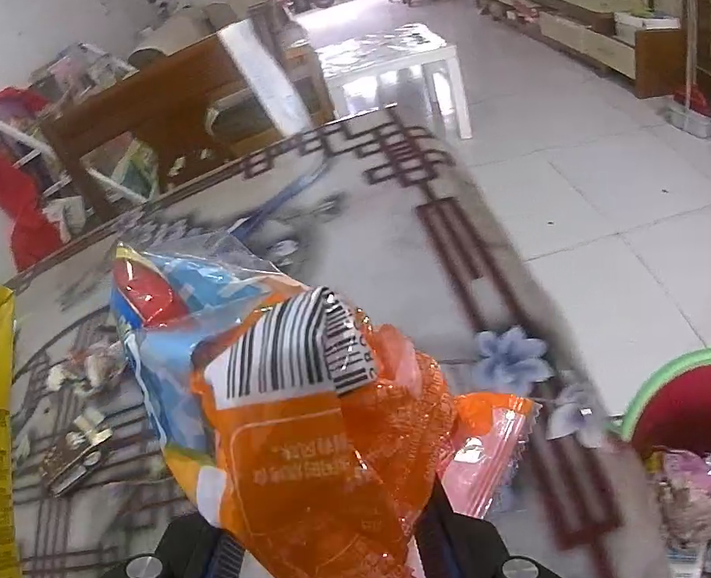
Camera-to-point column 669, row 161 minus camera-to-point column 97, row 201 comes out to 2.7 ft.
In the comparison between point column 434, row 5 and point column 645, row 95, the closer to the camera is point column 645, row 95.
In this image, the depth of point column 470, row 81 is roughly 7.9 ft.
